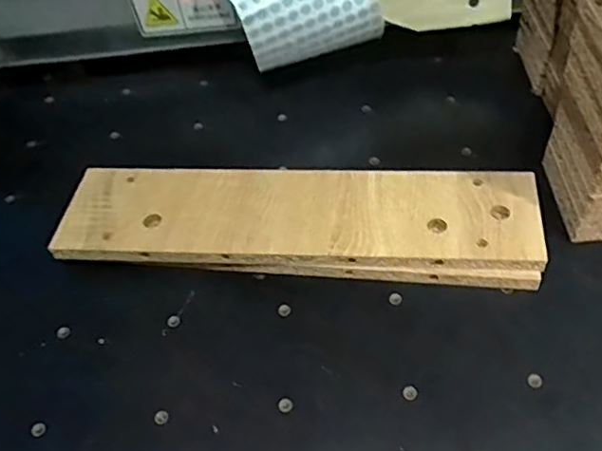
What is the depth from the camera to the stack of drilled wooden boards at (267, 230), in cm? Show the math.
Opposite edges: (60, 220), (544, 233)
True size across the view ~ 38.2 cm
Size in the image = sqrt((544 - 60)**2 + (233 - 220)**2) = 484 px
Focal length ~ 570 px
Depth = focal length * true size / size in the image = 570 * 38.2 / 484 = 45.0 cm
